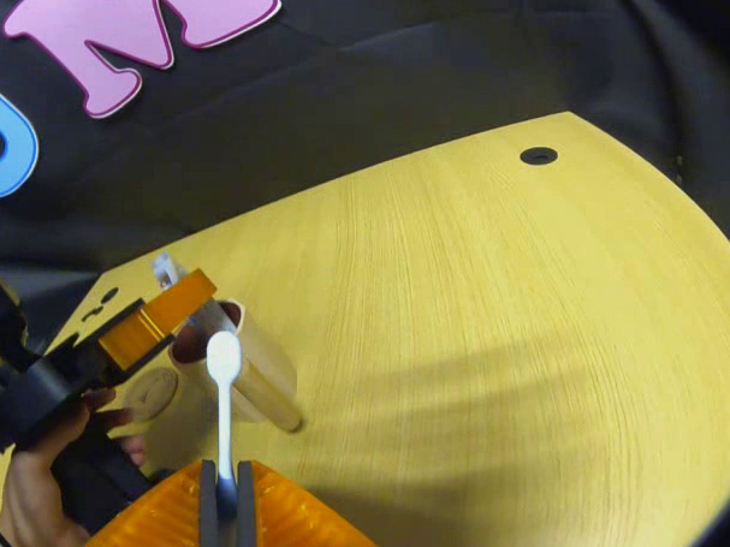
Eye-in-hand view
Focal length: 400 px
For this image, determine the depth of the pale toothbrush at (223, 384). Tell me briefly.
The distance between the lens and the pale toothbrush at (223, 384) is 13.9 cm.
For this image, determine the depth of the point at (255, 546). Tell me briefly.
The distance between the lens and the point at (255, 546) is 7.5 cm.
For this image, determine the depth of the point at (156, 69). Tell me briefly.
The distance between the lens and the point at (156, 69) is 42.1 cm.
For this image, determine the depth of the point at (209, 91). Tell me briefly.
The distance between the lens and the point at (209, 91) is 46.9 cm.
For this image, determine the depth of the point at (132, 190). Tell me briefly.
The distance between the lens and the point at (132, 190) is 57.4 cm.
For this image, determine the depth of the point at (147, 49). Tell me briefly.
The distance between the lens and the point at (147, 49) is 39.3 cm.
